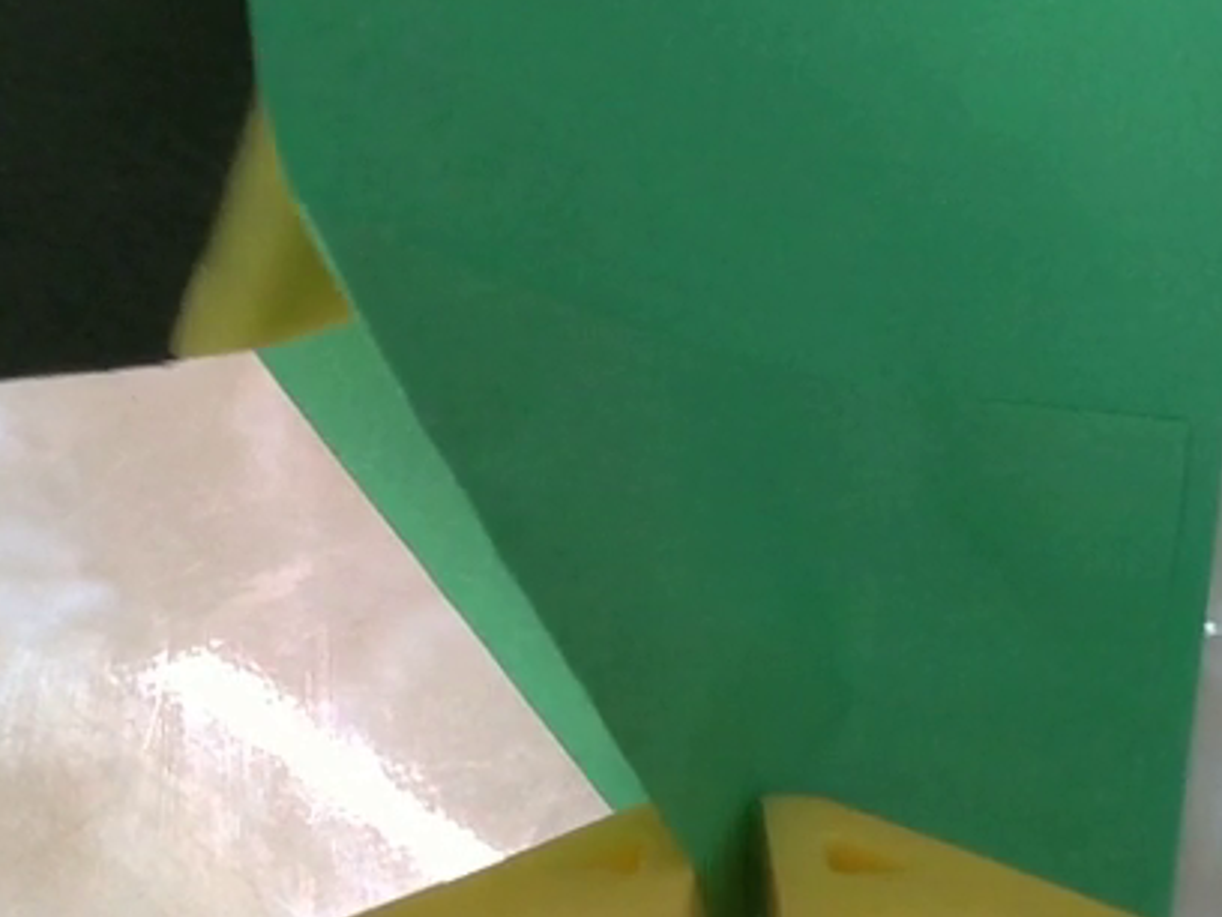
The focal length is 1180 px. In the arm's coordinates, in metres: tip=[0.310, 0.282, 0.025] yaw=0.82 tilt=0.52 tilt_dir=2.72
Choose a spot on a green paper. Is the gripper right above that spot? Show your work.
Green paper: pixel (762, 52)
Where the gripper would land: (768, 797)
Gap right in the picture ≈ 0.000 m
Gap up in the picture ≈ 0.067 m
Picture right, in the arm's axes = (cos(yaw), sin(yaw)) = (cos(0.82), sin(0.82)) = (0.682, 0.731)
Picture up, in the arm's axes = (-sin(yaw), cos(yaw)) = (-0.731, 0.682)
Move = gap right × picture right + gap up × picture up = 0.000 × (0.682, 0.731) + 0.067 × (-0.731, 0.682) = (-0.049, 0.046) m
Target = tip + move = (0.310, 0.282) + (-0.049, 0.046) = (0.261, 0.328) m
Distance to move = √((-0.049)² + 0.046²) = 0.067 m
Lined up (within 0.02 m)? 0.067 ≥ 0.02, so no
